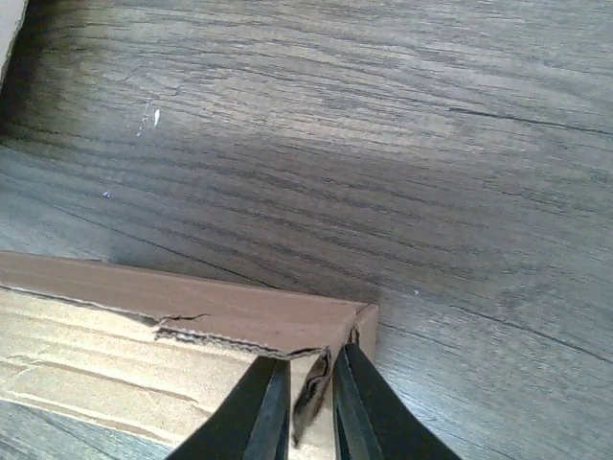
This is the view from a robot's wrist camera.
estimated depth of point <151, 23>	266 mm.
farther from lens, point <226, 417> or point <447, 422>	Point <447, 422>.
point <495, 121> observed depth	198 mm.
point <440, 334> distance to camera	193 mm.
